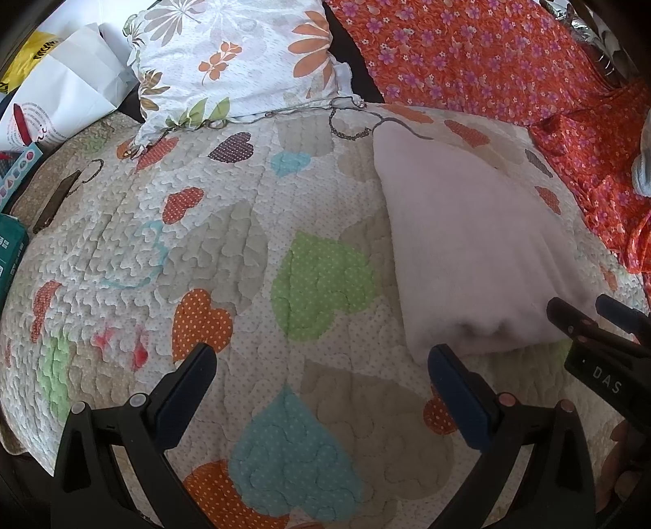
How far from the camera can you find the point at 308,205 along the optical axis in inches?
9.56

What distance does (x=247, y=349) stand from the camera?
16.3 cm

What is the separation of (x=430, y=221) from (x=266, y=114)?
0.335 meters

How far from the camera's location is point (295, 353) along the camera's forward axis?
0.529 feet

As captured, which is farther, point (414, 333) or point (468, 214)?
point (468, 214)

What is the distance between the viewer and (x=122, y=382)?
0.446 ft

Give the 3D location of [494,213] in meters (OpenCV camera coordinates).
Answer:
(0.153, -0.048, 0.187)

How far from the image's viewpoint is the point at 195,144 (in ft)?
1.077

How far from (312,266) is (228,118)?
0.333 m

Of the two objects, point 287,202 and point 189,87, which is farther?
point 189,87

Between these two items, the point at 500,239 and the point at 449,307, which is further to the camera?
the point at 500,239

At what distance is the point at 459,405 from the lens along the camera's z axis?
0.067 m

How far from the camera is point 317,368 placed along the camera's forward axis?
15.5 cm

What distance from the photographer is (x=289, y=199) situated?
250mm

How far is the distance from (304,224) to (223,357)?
13.5 centimetres

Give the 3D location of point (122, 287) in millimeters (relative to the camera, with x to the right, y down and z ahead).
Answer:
(-205, 21, 192)

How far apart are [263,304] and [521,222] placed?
0.242 metres

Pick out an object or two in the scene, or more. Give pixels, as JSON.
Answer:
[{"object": "floral pillow", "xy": [236, 60]}]
